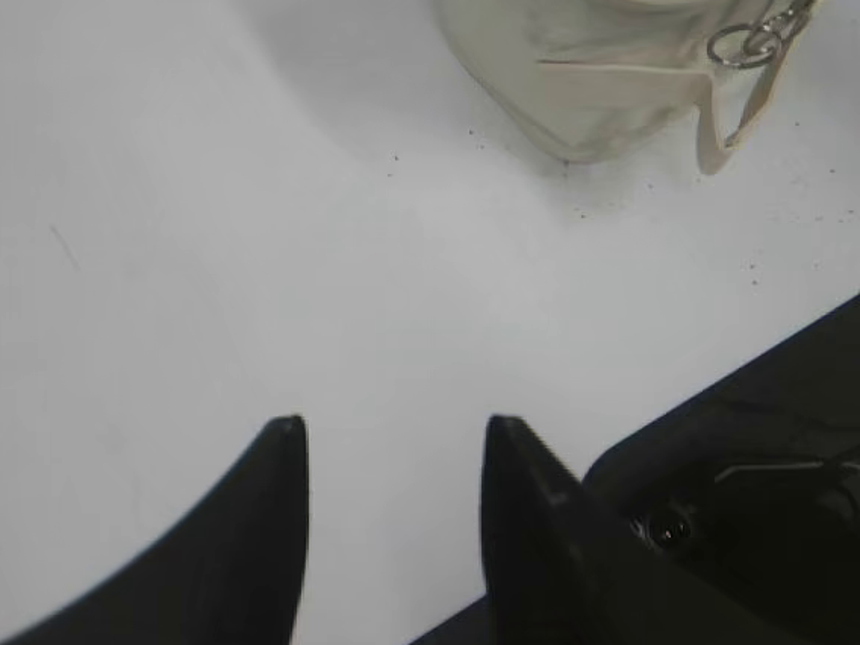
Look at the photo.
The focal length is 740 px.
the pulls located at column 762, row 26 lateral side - right
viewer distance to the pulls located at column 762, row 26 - 0.336 meters
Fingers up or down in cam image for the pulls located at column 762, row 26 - up
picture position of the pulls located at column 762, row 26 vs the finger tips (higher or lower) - higher
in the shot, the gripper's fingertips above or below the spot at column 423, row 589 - above
